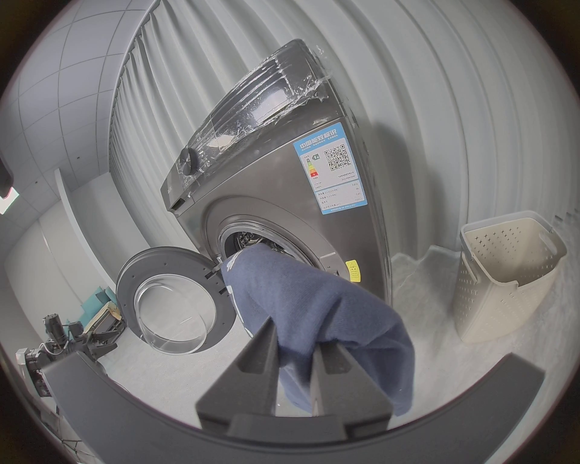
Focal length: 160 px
Length of the straight line joining pixel <291, 238> and pixel <236, 159> (inches)? Round it.
Answer: Around 7 inches.
Where along the depth axis is pixel <321, 133>, counting from the camera (inches)? Round it.
Answer: Roughly 7 inches.
Depth estimate for pixel <236, 159>, please. In inches, please. Round it.
Answer: It's about 9 inches away.
Given pixel <291, 238> and pixel <336, 119>, return the one closer to the camera.
Answer: Pixel <336, 119>.
Who is nearer to the camera, pixel <343, 157> or pixel <297, 170>?
Answer: pixel <343, 157>
What's the distance to pixel <371, 225> from the camera position (inches)? Round it.
Answer: Around 8 inches.
how far is it pixel <371, 225> to pixel <343, 157>
In inches, please. Round it.
Answer: ~4 inches
